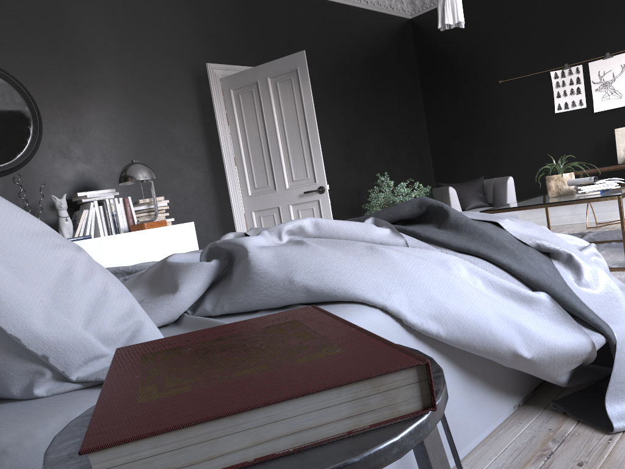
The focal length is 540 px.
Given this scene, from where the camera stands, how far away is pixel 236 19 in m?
6.12

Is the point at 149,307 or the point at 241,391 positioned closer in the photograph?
the point at 241,391

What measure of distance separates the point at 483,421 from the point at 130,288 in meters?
1.21

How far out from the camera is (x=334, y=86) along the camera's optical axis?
724 cm

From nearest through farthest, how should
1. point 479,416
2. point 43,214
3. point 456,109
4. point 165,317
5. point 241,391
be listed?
point 241,391
point 165,317
point 479,416
point 43,214
point 456,109

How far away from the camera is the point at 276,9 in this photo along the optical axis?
21.6 ft

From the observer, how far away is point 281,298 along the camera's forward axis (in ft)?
4.80

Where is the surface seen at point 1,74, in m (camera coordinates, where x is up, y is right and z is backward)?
(1.36, -2.47, -4.30)

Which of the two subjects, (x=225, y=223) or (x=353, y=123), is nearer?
(x=225, y=223)

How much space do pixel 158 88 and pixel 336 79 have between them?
276cm

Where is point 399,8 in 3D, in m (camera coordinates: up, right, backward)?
(3.66, 1.35, -8.37)

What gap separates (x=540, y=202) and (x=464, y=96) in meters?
4.32

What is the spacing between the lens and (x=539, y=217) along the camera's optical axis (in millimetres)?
7770

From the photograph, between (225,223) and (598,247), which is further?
(225,223)

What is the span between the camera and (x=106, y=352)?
1077 millimetres

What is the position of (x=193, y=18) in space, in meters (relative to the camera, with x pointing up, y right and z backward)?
(2.39, -1.26, -5.71)

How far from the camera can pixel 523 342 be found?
1.61m

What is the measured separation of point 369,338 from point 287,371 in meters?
0.11

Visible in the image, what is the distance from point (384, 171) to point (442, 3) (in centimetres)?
441

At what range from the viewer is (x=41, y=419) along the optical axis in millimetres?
901

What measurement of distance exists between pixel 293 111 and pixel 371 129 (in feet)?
8.04

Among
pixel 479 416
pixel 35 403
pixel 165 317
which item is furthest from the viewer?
pixel 479 416

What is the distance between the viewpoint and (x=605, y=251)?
4.86 metres
